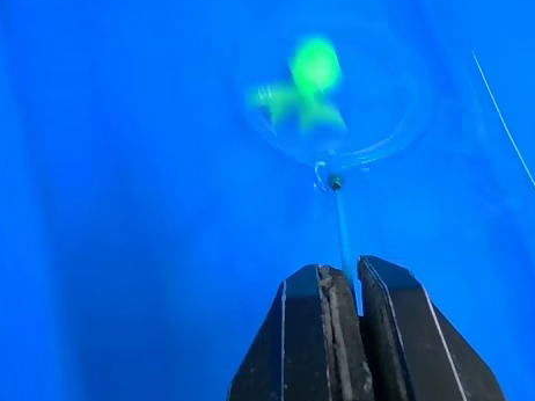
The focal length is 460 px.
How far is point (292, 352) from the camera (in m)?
0.063
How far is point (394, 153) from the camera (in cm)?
16.1
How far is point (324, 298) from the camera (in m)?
0.075
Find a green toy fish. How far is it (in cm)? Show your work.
Position in the image: (315, 63)
Opposite edges: (259, 88), (338, 82)
Size in pixels = sqrt((338 - 259)**2 + (88 - 82)**2) = 79 px
True size ~ 2.9 cm
Distance = focal length * true size / size in pixels = 460 * 2.9 / 79 = 16.9 cm
